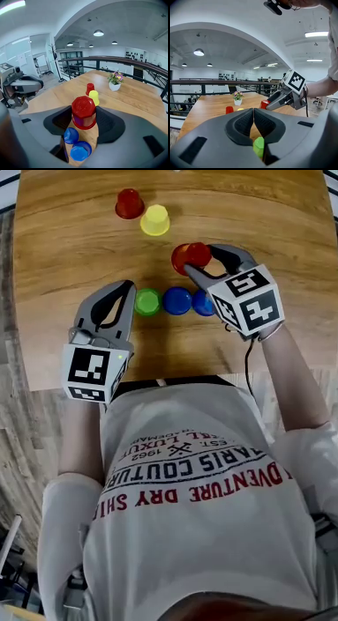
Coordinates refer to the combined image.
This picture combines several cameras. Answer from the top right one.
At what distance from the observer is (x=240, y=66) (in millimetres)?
5173

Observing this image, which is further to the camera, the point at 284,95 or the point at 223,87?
the point at 223,87

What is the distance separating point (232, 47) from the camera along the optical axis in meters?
2.757

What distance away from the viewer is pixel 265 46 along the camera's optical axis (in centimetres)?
134.1

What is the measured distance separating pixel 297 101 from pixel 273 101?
0.091 m

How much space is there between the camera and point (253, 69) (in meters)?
5.380

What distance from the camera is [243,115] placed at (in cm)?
7.0

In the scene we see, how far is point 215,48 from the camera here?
2.494 metres

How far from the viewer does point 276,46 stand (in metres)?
1.660

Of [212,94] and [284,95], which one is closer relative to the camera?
[284,95]

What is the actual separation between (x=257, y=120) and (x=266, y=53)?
415.1 cm

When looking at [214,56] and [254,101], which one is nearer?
[254,101]

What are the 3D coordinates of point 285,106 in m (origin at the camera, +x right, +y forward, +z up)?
(0.389, 0.512, -0.269)

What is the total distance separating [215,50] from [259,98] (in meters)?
4.599

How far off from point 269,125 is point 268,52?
203.3 cm

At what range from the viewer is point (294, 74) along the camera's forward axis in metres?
0.138

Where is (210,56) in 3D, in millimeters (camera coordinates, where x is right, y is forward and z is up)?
(-3993, 3323, 2545)

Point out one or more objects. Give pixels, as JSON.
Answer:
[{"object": "green cup", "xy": [258, 146]}]
